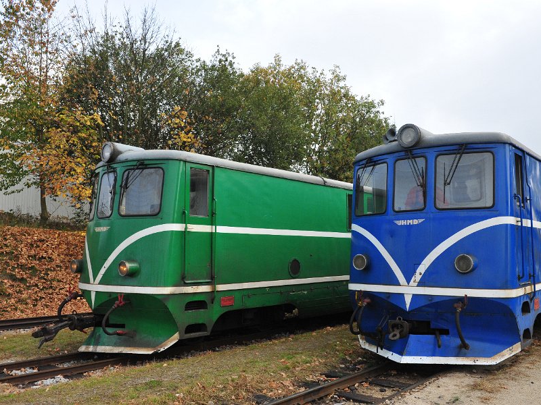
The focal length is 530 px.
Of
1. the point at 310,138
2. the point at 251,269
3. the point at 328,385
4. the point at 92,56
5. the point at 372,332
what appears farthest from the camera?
the point at 310,138

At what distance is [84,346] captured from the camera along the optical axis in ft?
27.3

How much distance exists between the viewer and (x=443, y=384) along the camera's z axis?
6.49m

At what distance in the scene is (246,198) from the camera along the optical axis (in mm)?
9406

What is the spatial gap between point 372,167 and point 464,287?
2.33 meters

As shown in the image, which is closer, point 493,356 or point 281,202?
point 493,356

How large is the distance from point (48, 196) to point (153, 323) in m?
15.6

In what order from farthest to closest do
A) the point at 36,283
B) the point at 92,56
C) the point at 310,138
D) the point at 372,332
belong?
the point at 310,138, the point at 92,56, the point at 36,283, the point at 372,332

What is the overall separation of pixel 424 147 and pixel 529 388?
335 cm

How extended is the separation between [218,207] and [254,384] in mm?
3269

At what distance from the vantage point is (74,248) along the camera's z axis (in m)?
17.7

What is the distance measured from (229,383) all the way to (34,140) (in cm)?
1471

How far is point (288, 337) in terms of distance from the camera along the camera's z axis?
10402 mm

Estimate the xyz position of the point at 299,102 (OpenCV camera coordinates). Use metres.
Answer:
(1.58, -5.53, 29.29)

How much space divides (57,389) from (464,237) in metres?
5.33

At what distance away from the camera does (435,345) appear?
7042 millimetres

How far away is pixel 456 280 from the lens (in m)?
6.88

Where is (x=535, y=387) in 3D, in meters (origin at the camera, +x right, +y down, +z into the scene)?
(3.19, 2.24, 6.37)

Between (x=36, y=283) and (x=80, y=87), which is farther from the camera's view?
(x=80, y=87)

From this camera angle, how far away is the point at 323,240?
11250 mm

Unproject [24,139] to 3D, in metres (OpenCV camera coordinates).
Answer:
(-8.09, -2.08, 17.67)

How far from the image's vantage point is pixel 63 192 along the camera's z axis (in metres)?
16.1
